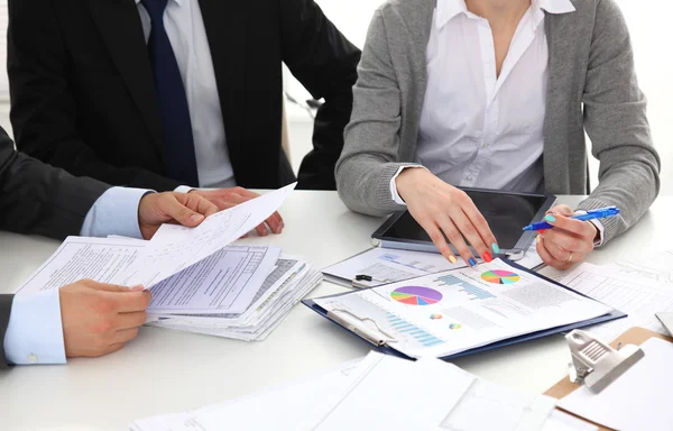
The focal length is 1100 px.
Longest side of the black tablet — how long?
Answer: Around 0.25 metres
hmm, the blue ballpoint pen at (579, 217) or the clipboard at (486, 347), which one is actually larger
Answer: The clipboard
Compute the real length of the document with pie chart.
Answer: Around 0.32 metres
Please estimate the real-world length of the shirt cuff at (114, 213), taking its longest visible dimension.
Answer: Around 0.11 metres
How much distance lies between the blue ballpoint pen at (579, 217) and the clipboard at (486, 347), point to point?
Answer: Around 0.29 metres
